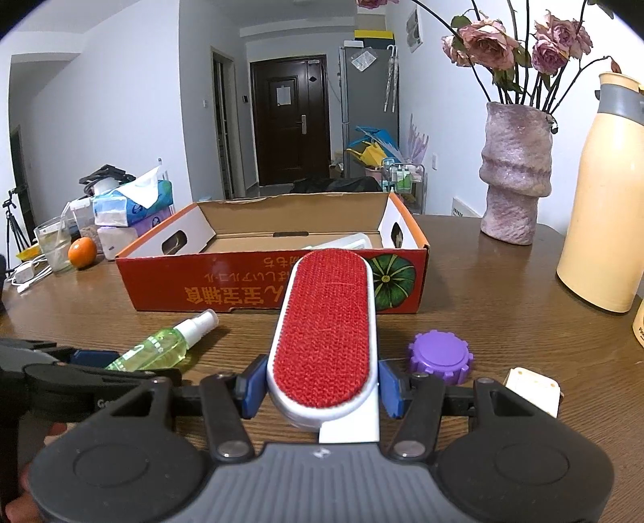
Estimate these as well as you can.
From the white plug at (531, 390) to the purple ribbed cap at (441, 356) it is 7.6 cm.
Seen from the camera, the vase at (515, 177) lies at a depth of 37.5 cm.
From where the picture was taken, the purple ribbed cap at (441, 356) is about 20.9 cm away.
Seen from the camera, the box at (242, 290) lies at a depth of 28.0 cm.
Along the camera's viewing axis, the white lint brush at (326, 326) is 14.0 cm out.
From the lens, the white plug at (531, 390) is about 15.0 cm away.
